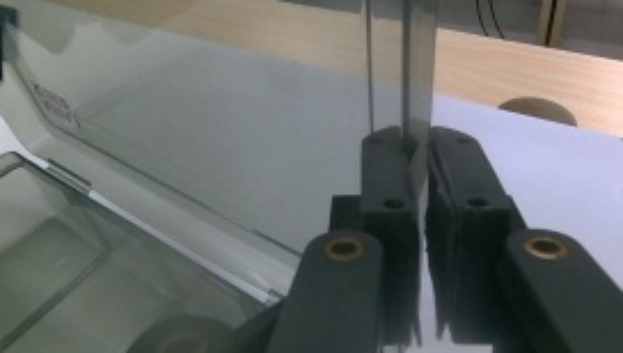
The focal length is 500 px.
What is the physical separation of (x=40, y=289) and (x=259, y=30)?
0.178 metres

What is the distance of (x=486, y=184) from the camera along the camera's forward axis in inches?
3.17

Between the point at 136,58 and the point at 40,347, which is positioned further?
the point at 40,347

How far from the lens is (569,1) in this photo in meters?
1.273

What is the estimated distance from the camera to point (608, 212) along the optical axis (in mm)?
209

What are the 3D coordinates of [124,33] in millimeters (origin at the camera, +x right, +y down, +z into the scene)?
(-58, -45, 160)

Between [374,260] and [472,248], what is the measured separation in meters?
0.018

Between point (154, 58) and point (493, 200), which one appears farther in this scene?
point (154, 58)

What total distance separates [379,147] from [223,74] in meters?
0.061

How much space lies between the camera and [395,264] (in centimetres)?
7.7

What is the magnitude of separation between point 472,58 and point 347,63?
269 mm

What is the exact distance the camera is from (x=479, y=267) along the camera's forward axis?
0.246ft

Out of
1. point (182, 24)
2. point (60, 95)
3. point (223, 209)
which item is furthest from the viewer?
point (60, 95)

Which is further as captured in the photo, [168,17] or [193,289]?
[193,289]

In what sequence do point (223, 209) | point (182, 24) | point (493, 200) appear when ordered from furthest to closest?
point (223, 209), point (182, 24), point (493, 200)

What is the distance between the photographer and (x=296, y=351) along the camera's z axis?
5.4 cm

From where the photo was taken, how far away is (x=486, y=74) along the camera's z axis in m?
0.322

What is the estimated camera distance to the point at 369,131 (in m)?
0.108

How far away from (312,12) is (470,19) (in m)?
1.479

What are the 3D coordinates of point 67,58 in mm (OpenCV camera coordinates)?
(-89, -44, 192)

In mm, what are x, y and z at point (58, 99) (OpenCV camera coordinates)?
(-104, -32, 218)

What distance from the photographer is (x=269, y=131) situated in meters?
0.144

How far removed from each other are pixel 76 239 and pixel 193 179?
8.8cm
